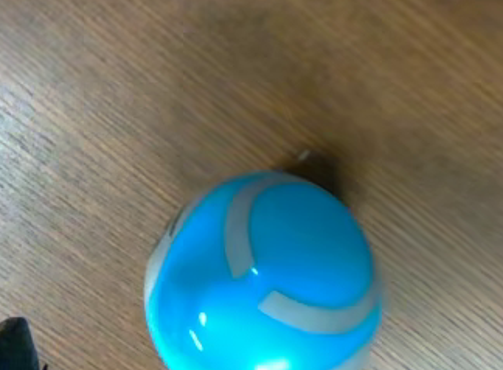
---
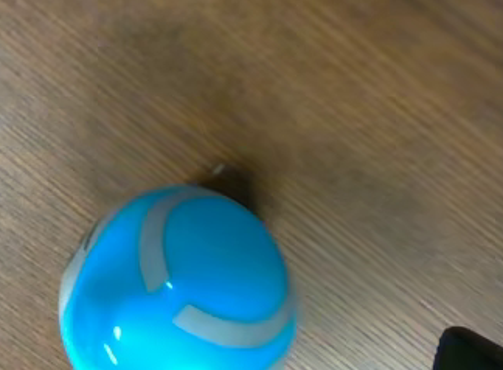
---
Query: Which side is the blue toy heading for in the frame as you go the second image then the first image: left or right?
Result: right
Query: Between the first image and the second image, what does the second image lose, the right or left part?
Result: left
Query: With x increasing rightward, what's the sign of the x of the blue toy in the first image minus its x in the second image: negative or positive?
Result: positive
